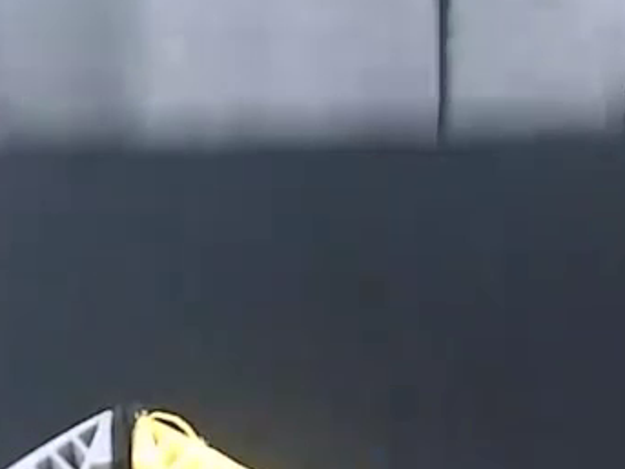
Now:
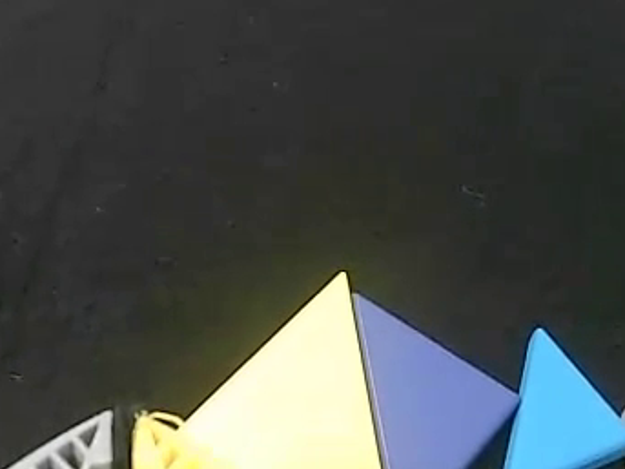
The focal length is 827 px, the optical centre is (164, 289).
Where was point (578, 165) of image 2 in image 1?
[450, 401]
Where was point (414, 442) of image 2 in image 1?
out of view
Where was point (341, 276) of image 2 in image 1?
out of view
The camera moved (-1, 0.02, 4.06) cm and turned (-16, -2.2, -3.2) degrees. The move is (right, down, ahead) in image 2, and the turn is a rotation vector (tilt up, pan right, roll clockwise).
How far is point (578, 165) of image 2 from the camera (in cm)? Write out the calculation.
Same point in image 1: (450, 401)
Lens distortion: small
Corrected for the turn = (450, 401) rotated by (16, 2.2, 3.2) degrees = (485, 186)
Disparity in x = 485 − 578 = -93 px
Pixels from centre = 485 − 164 = 321 px
Depth = (focal length × move right − pixels from centre × move ahead) / disparity = (827 × (-1) − 321 × 4.06) / (-93) = (-827 − 1303.26) / (-93) = -2130.26 / (-93) = 22.9 cm
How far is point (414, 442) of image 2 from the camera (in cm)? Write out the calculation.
Same point in image 1: out of view, so can't triangulate
Depth ≈ 18.3 cm
